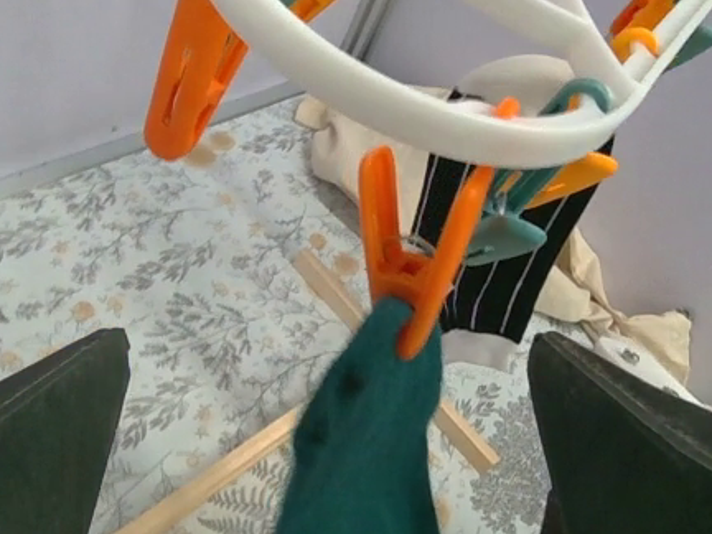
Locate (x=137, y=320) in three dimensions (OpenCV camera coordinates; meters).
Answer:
(-0.191, 0.046, 0.613)

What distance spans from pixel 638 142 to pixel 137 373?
1.896 feet

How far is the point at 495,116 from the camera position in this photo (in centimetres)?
14.8

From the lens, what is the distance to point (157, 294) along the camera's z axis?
0.64 metres

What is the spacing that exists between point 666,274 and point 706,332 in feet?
0.26

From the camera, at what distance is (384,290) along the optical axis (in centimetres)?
18.5

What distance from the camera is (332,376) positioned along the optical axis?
189 mm

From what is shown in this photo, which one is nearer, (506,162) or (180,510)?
(506,162)

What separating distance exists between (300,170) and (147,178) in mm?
176

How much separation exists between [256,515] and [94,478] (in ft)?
1.47

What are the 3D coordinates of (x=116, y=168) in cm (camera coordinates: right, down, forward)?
(-24.4, -10.0, 70.9)

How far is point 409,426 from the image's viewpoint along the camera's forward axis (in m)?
0.21

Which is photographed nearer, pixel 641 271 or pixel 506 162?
pixel 506 162

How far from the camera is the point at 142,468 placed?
0.54m

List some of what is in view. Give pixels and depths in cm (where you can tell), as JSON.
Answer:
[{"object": "white hanger", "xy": [495, 129]}, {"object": "orange clip", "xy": [414, 251], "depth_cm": 18.1}, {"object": "black striped sock", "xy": [513, 269]}, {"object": "dark teal sock", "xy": [363, 500], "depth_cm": 20.6}]

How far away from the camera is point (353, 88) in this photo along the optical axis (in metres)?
0.15

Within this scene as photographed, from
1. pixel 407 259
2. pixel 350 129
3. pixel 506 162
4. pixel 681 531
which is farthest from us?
pixel 350 129

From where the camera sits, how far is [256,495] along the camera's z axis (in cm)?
55.9
